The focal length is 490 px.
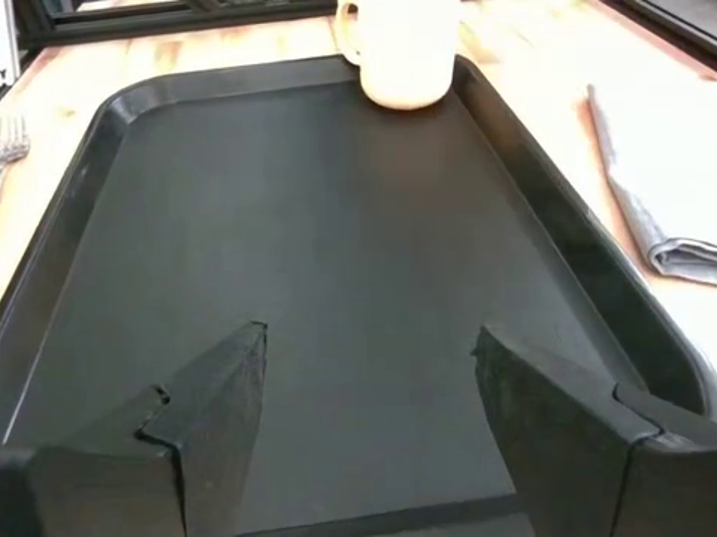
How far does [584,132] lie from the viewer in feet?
1.338

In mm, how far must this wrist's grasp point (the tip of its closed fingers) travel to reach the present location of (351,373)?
147

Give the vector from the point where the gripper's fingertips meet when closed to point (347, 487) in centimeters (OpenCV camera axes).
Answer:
(-1.0, 7.7, 10.1)

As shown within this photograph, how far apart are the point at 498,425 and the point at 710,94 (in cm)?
44.9

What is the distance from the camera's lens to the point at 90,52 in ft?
1.942

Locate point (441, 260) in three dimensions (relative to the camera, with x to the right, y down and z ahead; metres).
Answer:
(0.052, -0.005, 0.309)

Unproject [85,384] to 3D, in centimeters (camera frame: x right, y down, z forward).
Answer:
(-14.5, 6.2, 25.1)

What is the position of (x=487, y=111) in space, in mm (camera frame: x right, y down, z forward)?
(108, -132, 412)

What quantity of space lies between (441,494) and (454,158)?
10.23 inches

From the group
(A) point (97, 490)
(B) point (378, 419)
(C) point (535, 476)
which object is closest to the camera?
(A) point (97, 490)

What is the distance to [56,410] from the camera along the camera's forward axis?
0.241 meters

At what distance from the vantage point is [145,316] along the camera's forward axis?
28.4 cm

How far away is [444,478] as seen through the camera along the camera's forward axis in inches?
8.38

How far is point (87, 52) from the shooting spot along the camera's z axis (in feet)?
1.944

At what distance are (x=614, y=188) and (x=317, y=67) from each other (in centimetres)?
30.2

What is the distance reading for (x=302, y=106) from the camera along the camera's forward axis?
46.1 cm

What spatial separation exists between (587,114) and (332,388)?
34.2 cm

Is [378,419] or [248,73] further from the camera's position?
[248,73]

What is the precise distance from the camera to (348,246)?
1.051 ft

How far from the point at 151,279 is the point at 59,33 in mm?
511

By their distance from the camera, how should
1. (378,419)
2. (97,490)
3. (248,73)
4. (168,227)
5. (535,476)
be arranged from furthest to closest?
1. (248,73)
2. (168,227)
3. (378,419)
4. (535,476)
5. (97,490)

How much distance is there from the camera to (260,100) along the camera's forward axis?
0.475 meters

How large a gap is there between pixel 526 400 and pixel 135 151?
42.3 centimetres

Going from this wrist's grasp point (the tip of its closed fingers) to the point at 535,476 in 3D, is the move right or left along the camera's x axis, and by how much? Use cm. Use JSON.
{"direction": "right", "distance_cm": 2.5}

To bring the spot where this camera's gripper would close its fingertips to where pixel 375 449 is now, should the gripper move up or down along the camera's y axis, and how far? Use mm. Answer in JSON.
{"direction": "down", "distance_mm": 65}

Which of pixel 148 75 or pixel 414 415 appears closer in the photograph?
pixel 414 415

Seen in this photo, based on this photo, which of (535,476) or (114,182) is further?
(114,182)
